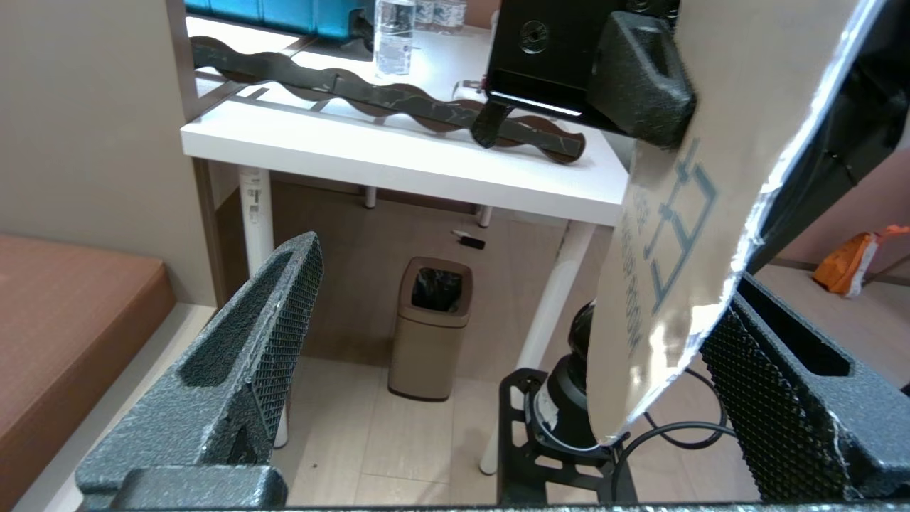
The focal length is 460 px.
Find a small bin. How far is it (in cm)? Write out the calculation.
Pixel: (437, 281)
Opposite edges: (420, 399), (440, 259)
Apparent span = sqrt((440 - 420)**2 + (399 - 259)**2) = 141 px
Physical span ~ 34.8 cm
Depth = focal length * physical span / apparent span = 460 * 34.8 / 141 = 113.5 cm
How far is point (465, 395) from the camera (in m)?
1.199
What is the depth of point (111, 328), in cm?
54.8
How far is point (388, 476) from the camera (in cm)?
97.6
